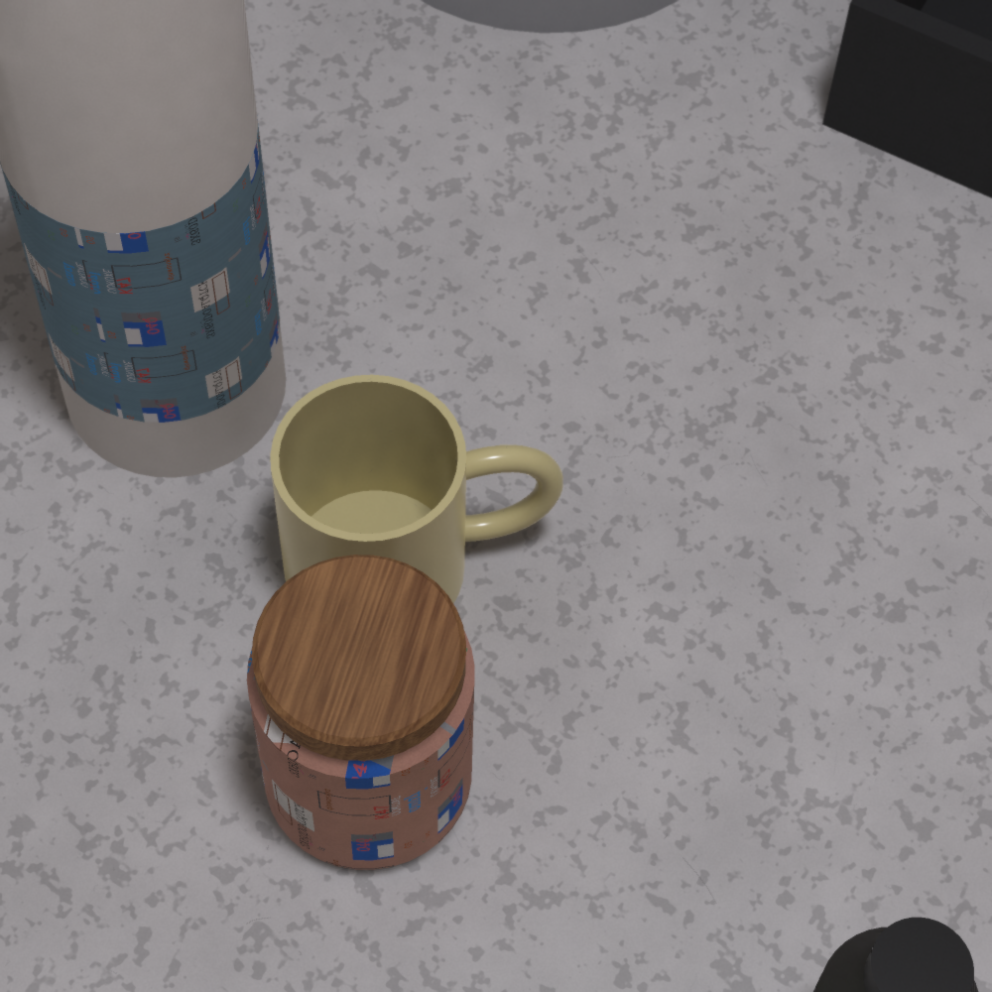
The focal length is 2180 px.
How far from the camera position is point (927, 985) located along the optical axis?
629 millimetres

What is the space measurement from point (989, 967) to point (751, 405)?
0.793ft

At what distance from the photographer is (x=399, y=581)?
70.8cm

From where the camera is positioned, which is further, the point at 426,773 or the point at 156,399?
the point at 156,399

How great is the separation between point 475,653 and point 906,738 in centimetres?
16.1

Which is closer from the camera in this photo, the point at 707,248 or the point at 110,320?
the point at 110,320

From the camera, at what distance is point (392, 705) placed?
685 millimetres

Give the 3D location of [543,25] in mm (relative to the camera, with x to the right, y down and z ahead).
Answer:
(21, -209, 967)

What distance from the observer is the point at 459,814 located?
772mm

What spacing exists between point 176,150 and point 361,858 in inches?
9.82

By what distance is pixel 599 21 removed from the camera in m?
0.97

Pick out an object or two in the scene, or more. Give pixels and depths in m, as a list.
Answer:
- jar [363, 710]: 0.684 m

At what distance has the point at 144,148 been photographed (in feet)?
2.24

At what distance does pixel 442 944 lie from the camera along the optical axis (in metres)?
0.76

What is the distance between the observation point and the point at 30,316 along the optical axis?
88.7cm

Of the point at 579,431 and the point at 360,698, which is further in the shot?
the point at 579,431

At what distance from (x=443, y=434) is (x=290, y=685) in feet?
0.44

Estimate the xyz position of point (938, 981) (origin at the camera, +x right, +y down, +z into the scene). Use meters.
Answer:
(0.128, 0.140, 0.630)
